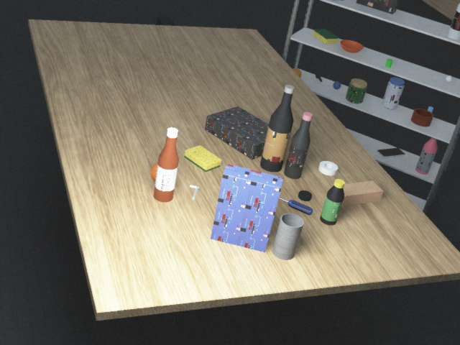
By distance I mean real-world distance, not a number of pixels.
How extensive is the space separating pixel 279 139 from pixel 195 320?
2.540ft

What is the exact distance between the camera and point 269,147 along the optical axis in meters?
2.228

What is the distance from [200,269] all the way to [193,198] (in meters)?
0.322

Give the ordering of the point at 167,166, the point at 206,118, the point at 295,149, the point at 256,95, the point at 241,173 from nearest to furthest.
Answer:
the point at 241,173 → the point at 167,166 → the point at 295,149 → the point at 206,118 → the point at 256,95

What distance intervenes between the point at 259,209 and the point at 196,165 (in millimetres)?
458

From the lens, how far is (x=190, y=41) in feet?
10.329

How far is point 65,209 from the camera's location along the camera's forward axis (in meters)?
2.927

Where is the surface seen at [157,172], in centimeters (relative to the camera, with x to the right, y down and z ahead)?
(-21.5, 0.1, 198.2)

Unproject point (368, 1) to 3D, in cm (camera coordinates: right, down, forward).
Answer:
(64.0, -79.0, 311.2)

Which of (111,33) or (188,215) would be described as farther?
(111,33)

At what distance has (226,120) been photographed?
94.74 inches

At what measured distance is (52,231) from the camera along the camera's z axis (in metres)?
2.786

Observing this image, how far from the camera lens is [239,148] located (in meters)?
2.341

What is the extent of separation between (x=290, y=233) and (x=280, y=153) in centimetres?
46.5

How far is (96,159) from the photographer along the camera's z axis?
2.149 meters

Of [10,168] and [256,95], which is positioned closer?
[256,95]

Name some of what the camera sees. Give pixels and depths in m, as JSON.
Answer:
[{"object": "sponge", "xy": [203, 158], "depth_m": 2.215}, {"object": "screwdriver", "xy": [299, 206], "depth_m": 2.086}]

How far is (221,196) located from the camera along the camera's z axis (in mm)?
1824
